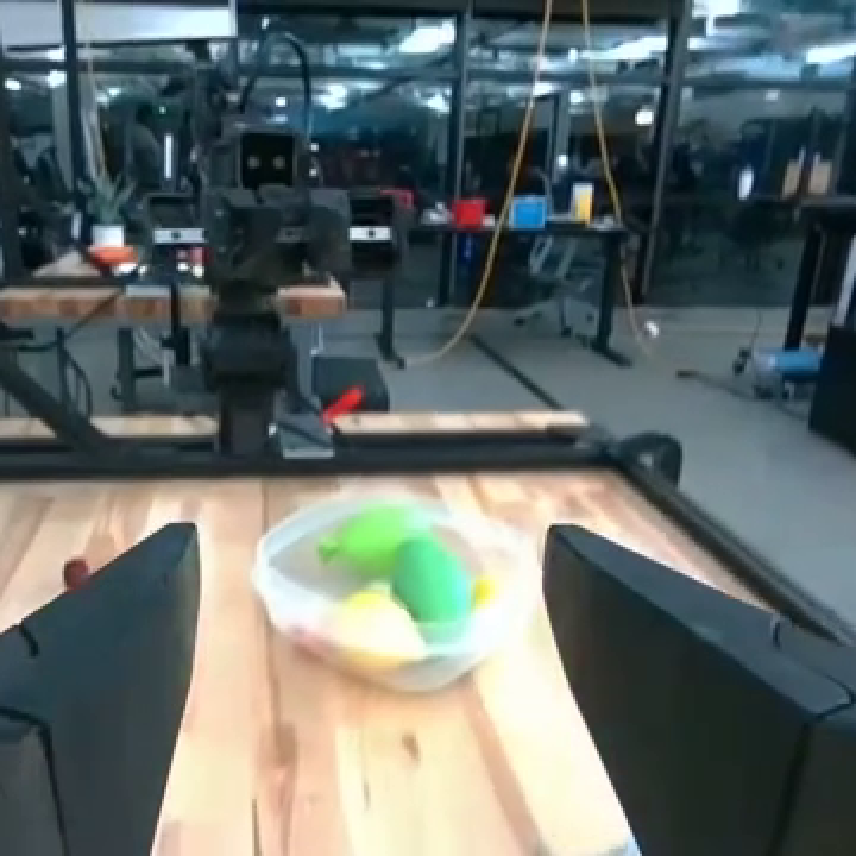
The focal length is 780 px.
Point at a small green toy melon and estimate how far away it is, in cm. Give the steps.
Position in the image: (362, 545)
Edges: (347, 568), (394, 508)
Apparent span = sqrt((394 - 347)**2 + (568 - 508)**2) = 76 px
Actual span ~ 5.4 cm
Depth = focal length * actual span / apparent span = 780 * 5.4 / 76 = 55.4 cm
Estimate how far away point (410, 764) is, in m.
0.394
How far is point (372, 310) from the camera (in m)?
4.612
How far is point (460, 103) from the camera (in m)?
4.295
